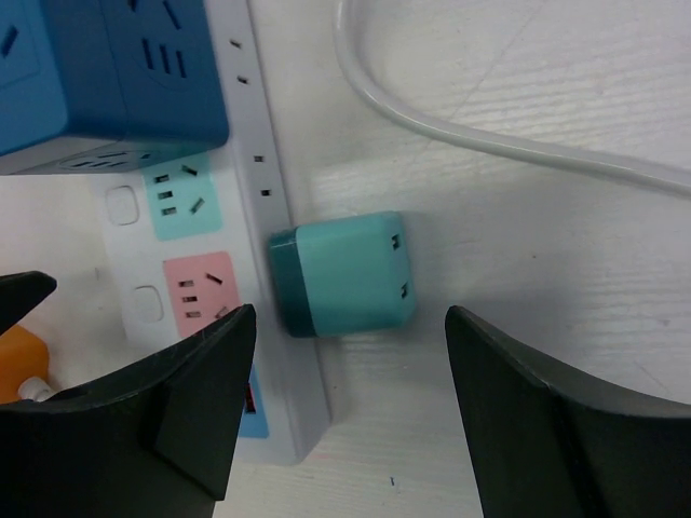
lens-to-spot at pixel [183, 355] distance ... 0.098m
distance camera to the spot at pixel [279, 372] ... 0.157m
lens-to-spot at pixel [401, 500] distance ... 0.182m
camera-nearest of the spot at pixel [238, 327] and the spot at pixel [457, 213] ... the spot at pixel [238, 327]
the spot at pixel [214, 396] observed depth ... 0.107m
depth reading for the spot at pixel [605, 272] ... 0.137m
